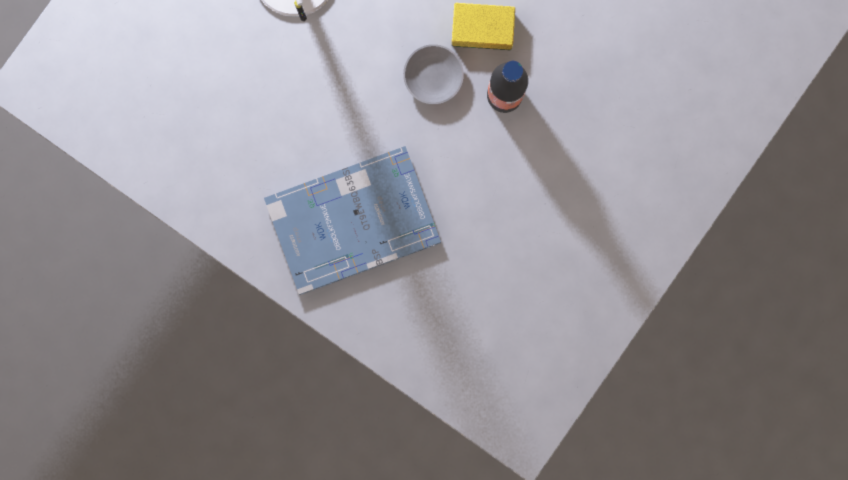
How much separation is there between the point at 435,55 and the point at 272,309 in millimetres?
910

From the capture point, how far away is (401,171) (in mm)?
2355

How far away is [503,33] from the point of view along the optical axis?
2.348m

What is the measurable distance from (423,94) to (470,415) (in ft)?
1.764

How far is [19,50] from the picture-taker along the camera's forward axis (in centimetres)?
238.9

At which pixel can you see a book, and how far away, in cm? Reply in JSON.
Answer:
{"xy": [352, 220], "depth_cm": 235.0}

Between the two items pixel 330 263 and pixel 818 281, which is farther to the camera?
pixel 818 281

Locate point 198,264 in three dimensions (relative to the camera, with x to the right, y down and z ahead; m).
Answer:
(-0.489, 0.053, 3.090)

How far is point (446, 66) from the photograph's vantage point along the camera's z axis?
2381mm

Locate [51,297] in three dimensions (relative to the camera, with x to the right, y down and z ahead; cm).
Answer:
(-80.6, 12.4, 308.7)

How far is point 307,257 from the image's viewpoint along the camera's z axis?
234.7 cm

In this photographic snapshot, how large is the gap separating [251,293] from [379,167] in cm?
82.4

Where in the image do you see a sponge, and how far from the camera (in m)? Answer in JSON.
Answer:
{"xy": [483, 26], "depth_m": 2.348}

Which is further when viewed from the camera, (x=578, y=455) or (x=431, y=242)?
(x=578, y=455)

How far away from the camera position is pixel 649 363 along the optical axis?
307.5 centimetres

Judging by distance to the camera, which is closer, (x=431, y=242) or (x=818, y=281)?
(x=431, y=242)

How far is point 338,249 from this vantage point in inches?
92.43

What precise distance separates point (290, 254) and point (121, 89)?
39.9 cm

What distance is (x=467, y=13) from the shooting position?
7.709ft
